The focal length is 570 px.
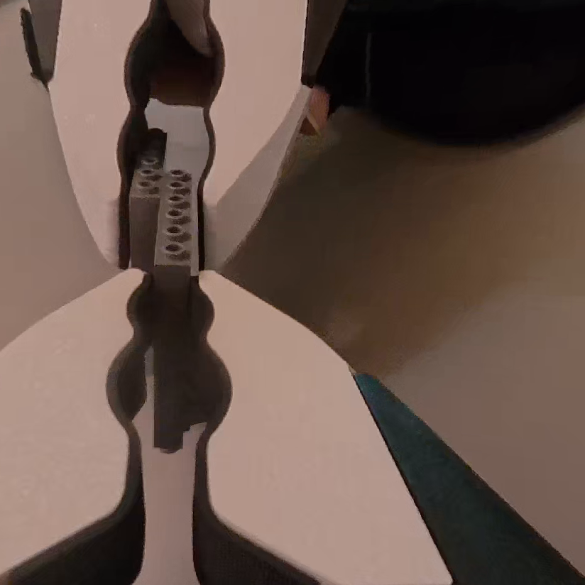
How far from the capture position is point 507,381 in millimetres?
208

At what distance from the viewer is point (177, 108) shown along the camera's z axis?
1.060ft

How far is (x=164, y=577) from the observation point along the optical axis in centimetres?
16.2

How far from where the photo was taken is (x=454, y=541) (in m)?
0.07

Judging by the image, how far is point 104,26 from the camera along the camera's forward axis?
0.508 feet

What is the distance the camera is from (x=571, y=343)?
0.22m

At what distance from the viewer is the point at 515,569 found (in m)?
0.07
